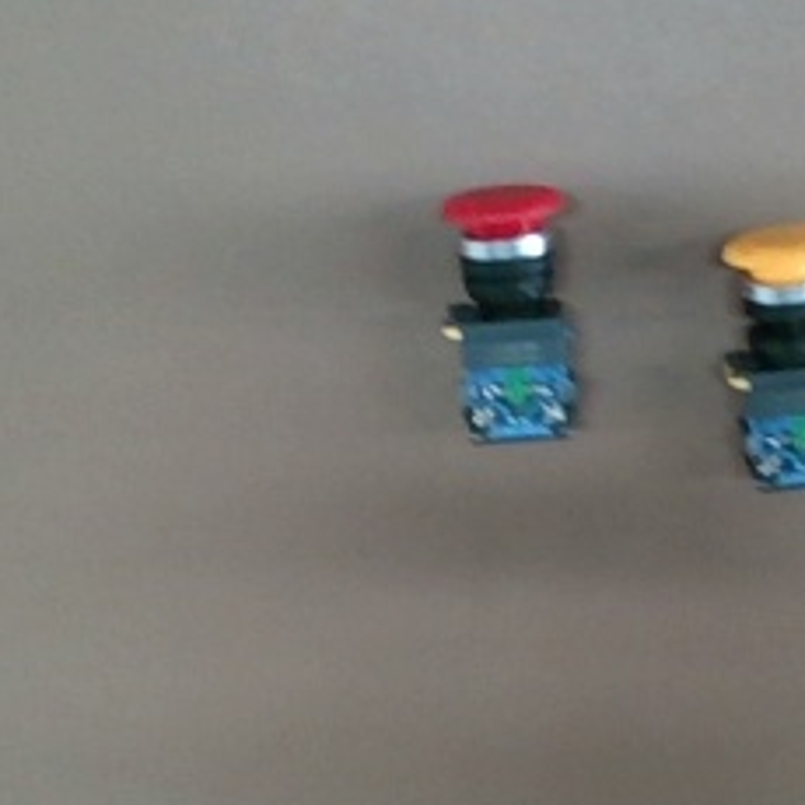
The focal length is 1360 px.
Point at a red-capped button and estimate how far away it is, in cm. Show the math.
Pixel: (488, 211)
Edge pixels: (446, 218), (565, 206)
Span in the image = sqrt((565 - 446)**2 + (218 - 206)**2) = 120 px
Physical span ~ 3.6 cm
Distance = focal length * physical span / span in the image = 1360 * 3.6 / 120 = 40.8 cm
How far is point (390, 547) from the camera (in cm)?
47.7
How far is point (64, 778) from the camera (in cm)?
51.4
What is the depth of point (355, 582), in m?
0.482
